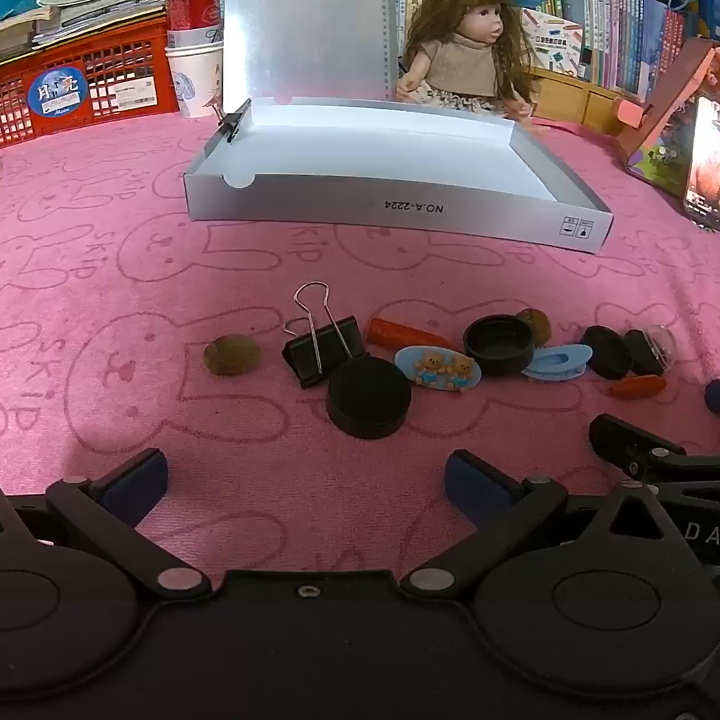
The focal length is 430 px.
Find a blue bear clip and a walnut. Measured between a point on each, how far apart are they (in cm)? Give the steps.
Blue bear clip: pixel (438, 368), depth ≈ 17.6 cm
Walnut: pixel (231, 354), depth ≈ 17.7 cm
Difference across the image ≈ 8.7 cm
Depth difference = 17.7 - 17.6 = 0.1 cm
Total distance = sqrt(difference across the image^2 + depth difference^2) = sqrt(8.7^2 + 0.1^2) = 8.7 cm
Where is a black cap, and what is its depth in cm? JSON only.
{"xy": [369, 397], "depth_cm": 16.6}
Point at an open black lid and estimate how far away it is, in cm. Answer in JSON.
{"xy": [498, 344], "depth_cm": 18.6}
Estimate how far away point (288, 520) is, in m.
0.143
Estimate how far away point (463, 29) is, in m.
0.396
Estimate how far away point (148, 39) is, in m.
0.431
